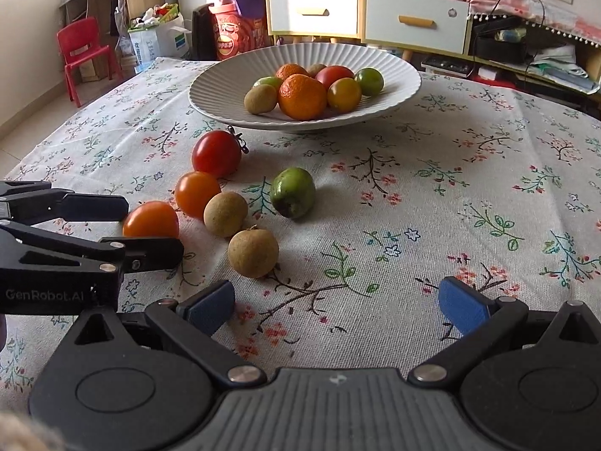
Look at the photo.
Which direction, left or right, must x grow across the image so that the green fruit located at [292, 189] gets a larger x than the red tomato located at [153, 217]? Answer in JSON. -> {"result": "right"}
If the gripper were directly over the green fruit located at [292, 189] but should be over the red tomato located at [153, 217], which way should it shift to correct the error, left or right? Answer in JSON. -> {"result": "left"}
